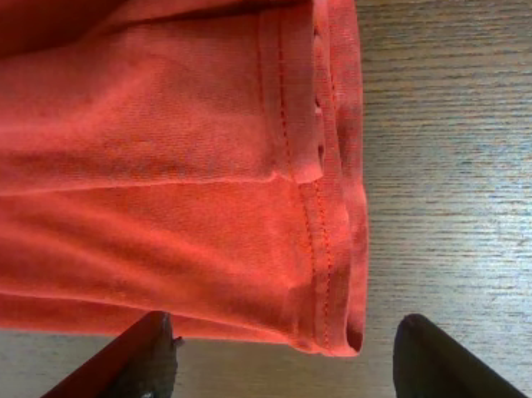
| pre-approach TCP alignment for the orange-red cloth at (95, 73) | left: 0.052 m / up: 0.041 m |
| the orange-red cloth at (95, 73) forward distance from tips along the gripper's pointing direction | 0.055 m |
